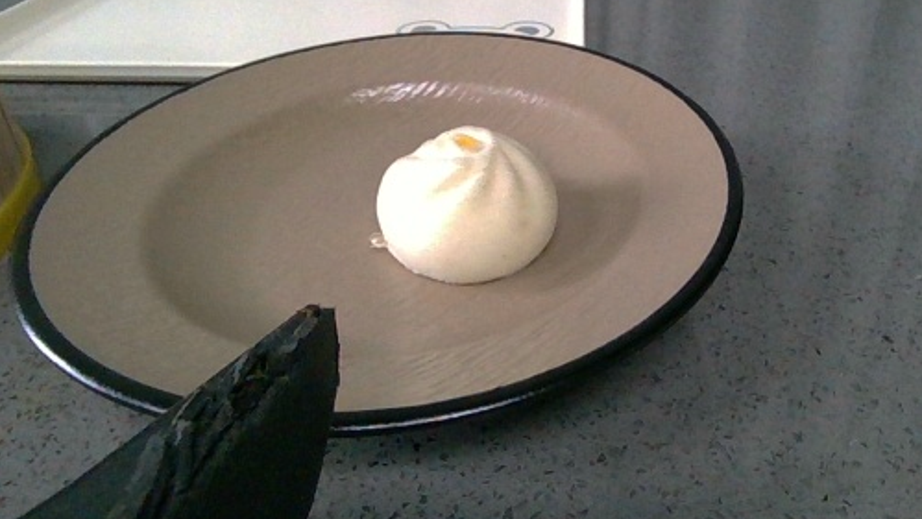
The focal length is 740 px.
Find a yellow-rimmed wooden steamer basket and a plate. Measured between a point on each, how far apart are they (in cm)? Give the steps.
Yellow-rimmed wooden steamer basket: pixel (2, 178), depth ~ 29.0 cm
Plate: pixel (217, 215), depth ~ 27.2 cm
Offset in the image plane ~ 9.5 cm
Depth offset = 29.0 - 27.2 = 1.8 cm
Distance = sqrt(offset in the image plane**2 + depth offset**2) = sqrt(9.5**2 + 1.8**2) = 9.7 cm
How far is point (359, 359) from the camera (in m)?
0.226
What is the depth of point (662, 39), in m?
0.497
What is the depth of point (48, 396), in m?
0.223
